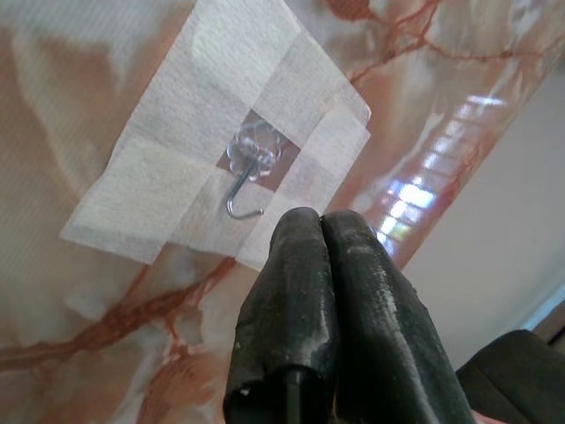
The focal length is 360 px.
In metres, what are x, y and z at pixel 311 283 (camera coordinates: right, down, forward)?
(0.006, 0.014, 0.061)

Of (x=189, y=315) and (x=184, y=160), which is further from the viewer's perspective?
(x=189, y=315)

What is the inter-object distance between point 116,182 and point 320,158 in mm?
84

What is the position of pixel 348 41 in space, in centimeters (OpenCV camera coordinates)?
(2.6, -6.3, 13.4)

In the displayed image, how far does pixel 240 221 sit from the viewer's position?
146mm

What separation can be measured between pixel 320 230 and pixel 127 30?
0.07 m

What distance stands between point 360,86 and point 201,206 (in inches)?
3.29

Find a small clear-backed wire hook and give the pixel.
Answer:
(253, 162)

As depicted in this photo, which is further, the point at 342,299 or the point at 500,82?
the point at 500,82

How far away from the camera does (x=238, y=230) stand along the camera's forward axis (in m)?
0.15

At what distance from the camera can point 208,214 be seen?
0.13 metres

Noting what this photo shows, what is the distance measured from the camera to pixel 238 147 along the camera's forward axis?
12.7 centimetres

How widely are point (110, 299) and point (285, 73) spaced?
103 millimetres

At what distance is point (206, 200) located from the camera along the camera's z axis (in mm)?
130

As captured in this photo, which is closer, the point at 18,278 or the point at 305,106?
the point at 18,278

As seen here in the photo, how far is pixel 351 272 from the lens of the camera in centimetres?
6.5

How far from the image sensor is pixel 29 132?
9.0 centimetres

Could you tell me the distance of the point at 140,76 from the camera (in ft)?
0.32
